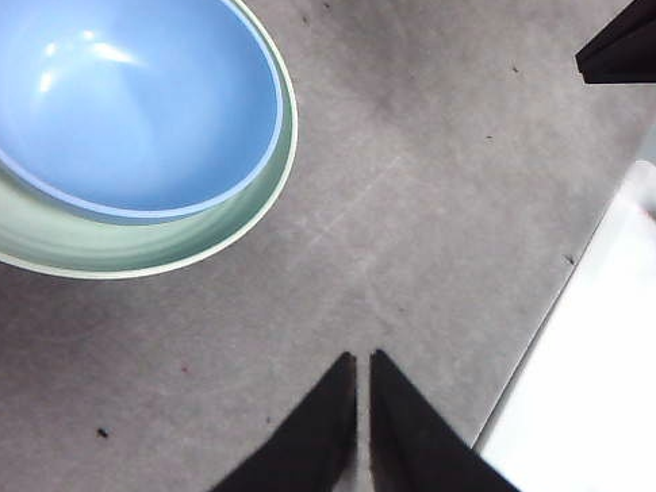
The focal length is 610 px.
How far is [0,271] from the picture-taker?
0.928 ft

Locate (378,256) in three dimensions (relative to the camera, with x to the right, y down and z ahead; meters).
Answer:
(0.030, 0.006, 0.369)

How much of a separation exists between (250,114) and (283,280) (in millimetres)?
93

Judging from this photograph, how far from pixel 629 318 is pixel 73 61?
1.293ft

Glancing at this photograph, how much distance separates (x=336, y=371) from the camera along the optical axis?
4.39 inches

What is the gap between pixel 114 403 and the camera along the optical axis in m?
0.282

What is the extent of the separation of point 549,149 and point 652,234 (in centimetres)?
11.2

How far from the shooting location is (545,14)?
1.745ft

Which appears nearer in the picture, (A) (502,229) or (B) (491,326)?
(B) (491,326)

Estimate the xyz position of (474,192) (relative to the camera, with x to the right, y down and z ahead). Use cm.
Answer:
(10.1, -3.7, 42.0)

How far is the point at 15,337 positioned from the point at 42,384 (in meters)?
0.024

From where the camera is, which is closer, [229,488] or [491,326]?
[229,488]

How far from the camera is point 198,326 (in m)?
0.310

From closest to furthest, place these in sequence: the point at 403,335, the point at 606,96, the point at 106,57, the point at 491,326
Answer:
the point at 106,57, the point at 403,335, the point at 491,326, the point at 606,96

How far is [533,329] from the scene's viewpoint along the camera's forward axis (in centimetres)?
39.9

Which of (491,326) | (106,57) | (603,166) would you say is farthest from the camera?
(603,166)

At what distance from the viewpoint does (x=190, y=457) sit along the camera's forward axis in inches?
11.33

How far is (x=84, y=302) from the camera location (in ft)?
0.958

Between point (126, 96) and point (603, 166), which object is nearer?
point (126, 96)

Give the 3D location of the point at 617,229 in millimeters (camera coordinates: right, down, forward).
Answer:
(226, -13, 469)

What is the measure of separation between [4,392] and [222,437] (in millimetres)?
94

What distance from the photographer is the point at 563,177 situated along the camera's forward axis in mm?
465

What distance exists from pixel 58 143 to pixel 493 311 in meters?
0.265
